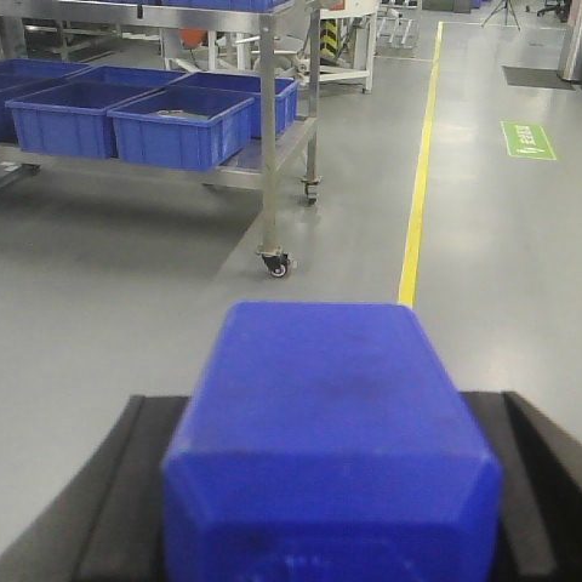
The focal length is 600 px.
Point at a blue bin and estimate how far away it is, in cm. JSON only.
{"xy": [330, 457], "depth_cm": 7.2}
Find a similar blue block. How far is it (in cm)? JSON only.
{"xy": [244, 84], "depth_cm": 240.7}
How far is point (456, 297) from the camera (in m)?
2.029
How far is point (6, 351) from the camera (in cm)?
170.4
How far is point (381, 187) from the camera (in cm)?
284.0
